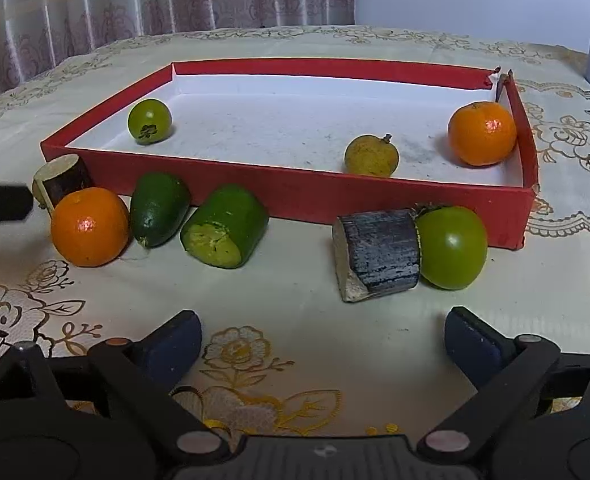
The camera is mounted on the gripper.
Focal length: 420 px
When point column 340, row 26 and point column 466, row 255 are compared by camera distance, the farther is point column 340, row 26.
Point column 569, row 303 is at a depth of 0.159 meters.
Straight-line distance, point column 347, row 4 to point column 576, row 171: 1.276 meters.
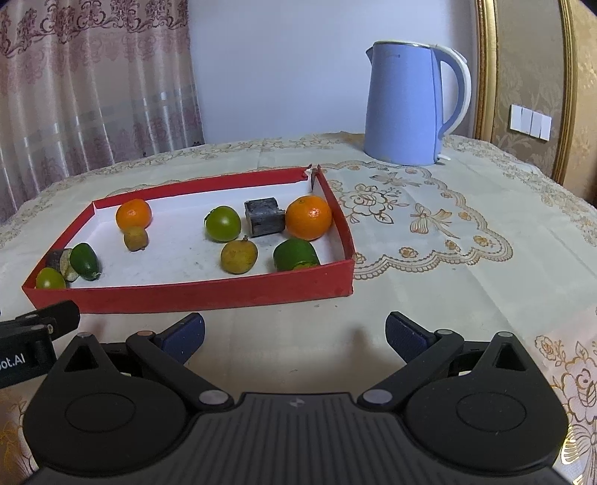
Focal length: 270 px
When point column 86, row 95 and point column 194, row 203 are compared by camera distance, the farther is point column 86, row 95.
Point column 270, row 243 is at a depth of 0.272 meters.
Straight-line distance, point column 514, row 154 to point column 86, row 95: 1.557 meters.
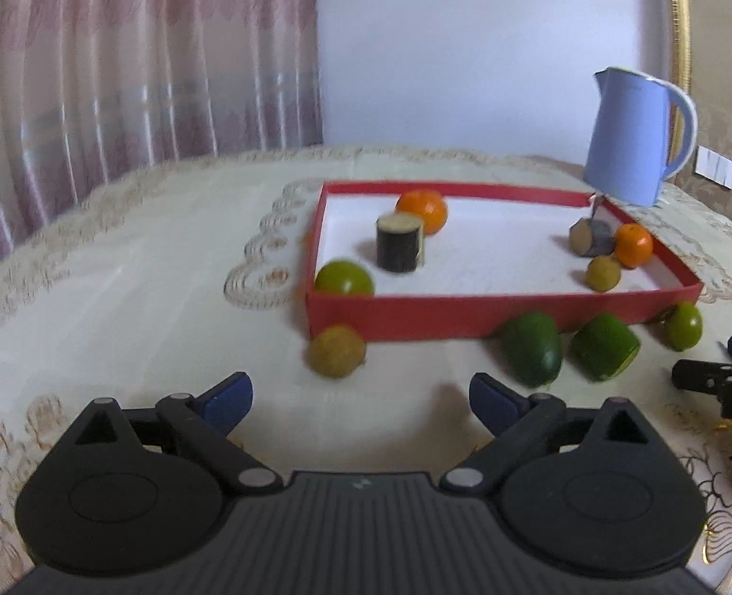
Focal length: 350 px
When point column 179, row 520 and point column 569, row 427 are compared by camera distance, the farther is point column 569, row 427.
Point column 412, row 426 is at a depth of 0.154 meters.
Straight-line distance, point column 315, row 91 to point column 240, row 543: 1.430 meters.
